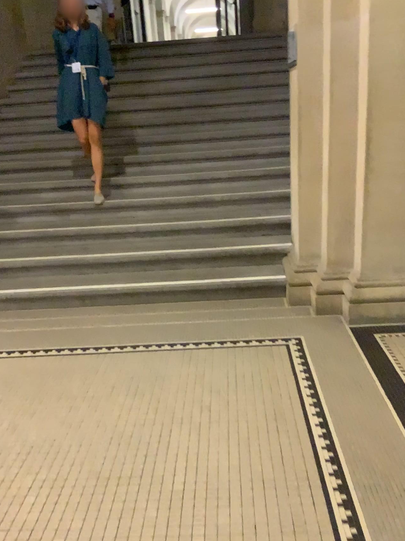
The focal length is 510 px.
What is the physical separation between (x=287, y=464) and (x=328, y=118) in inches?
82.1

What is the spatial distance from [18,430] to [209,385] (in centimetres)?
96

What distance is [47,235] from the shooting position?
14.3ft

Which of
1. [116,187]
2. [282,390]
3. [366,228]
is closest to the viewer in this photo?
[282,390]

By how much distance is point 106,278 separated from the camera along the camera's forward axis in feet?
13.2

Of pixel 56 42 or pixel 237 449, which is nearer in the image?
pixel 237 449

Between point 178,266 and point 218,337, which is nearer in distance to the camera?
point 218,337

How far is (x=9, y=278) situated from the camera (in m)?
4.13

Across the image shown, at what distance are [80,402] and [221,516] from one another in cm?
107

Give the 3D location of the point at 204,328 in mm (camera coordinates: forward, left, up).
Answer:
(3367, -13, -382)

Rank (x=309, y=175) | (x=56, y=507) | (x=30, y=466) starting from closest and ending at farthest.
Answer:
(x=56, y=507) < (x=30, y=466) < (x=309, y=175)

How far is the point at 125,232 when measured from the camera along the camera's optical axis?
171 inches

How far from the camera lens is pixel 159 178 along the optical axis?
16.2ft

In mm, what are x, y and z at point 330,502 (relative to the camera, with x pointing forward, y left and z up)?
(1844, -467, -844)

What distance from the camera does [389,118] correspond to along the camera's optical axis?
2.93 meters

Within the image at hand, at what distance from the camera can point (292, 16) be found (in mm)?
3211

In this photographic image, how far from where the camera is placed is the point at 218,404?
99.0 inches

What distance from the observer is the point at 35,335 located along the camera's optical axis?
11.3 feet

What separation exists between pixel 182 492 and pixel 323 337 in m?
1.47

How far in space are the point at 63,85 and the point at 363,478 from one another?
380cm

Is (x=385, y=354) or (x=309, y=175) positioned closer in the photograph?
(x=385, y=354)

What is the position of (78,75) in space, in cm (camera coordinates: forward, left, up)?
(430, 104, 162)

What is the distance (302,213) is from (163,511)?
7.60 ft
